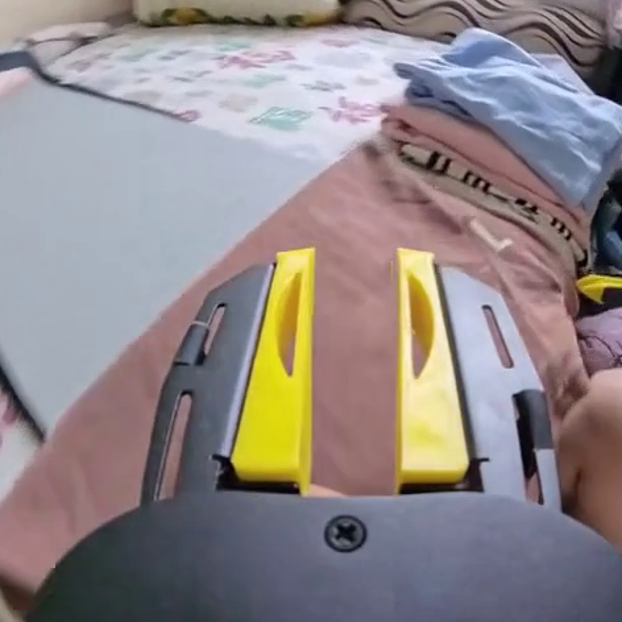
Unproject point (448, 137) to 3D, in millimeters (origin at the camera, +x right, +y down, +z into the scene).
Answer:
(214, -267, 508)

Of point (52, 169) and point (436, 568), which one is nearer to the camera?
point (436, 568)

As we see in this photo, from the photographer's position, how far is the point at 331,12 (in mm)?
1154

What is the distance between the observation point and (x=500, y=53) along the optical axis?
1.723ft

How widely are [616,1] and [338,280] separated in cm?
151.6

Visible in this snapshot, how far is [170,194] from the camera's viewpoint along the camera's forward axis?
1.556ft

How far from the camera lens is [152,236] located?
425 millimetres

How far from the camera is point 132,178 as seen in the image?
507 mm

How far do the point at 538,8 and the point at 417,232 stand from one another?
4.338ft

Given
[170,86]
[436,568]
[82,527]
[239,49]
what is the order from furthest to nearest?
[239,49] → [170,86] → [82,527] → [436,568]

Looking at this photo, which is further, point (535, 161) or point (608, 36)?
point (608, 36)

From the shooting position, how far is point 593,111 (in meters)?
0.450

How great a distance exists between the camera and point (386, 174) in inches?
18.95

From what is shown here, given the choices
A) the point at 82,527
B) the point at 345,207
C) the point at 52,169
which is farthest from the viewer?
the point at 52,169

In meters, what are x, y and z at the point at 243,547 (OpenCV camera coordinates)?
(-0.011, 0.037, 0.052)

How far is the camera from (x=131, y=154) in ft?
1.829

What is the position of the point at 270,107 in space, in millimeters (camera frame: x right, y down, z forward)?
(-89, -401, 666)

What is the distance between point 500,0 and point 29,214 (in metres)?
1.597

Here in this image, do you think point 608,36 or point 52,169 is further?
point 608,36

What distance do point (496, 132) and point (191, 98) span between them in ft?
2.122

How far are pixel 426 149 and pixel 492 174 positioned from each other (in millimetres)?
112

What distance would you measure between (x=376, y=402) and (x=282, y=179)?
33.0cm

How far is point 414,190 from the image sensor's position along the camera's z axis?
44.6cm
